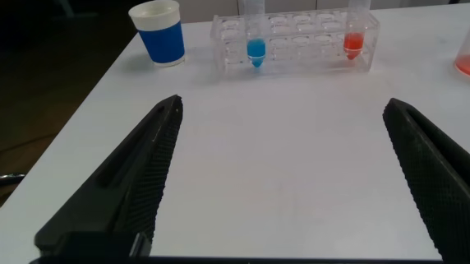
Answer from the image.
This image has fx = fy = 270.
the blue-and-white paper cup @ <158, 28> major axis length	4.2 inches.
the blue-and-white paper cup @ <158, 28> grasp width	2.5 inches.
